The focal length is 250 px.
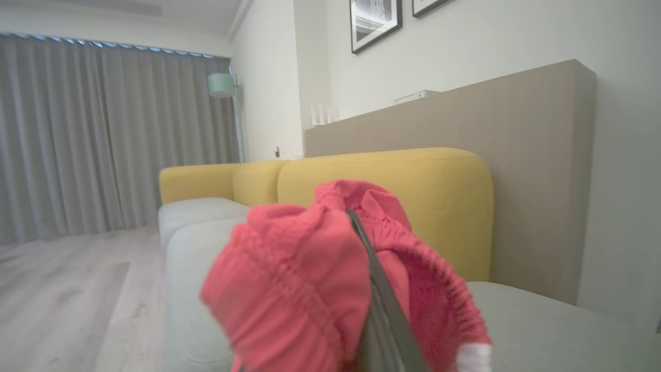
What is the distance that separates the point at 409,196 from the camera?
28.17 inches

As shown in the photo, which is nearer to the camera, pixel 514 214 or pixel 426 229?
pixel 426 229

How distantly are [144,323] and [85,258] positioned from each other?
136.9 cm

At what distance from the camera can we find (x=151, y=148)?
2.921 metres

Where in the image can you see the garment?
(294,279)

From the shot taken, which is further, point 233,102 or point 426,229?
point 233,102

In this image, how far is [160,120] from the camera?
9.665 feet

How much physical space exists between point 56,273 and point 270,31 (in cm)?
240.2

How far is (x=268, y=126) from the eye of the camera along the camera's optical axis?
2.428 meters

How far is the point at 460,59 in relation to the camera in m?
1.110

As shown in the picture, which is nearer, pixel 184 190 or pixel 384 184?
pixel 384 184

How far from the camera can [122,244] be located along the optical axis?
2229 mm

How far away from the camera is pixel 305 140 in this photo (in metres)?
1.854

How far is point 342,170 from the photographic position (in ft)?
3.292

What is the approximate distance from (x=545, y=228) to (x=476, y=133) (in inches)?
14.19

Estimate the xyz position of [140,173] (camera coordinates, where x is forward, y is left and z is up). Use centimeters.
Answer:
(287.8, 220.9, 27.8)

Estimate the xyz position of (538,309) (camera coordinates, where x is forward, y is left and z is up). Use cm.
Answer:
(44.9, -38.3, -20.7)

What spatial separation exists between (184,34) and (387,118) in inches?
124.64
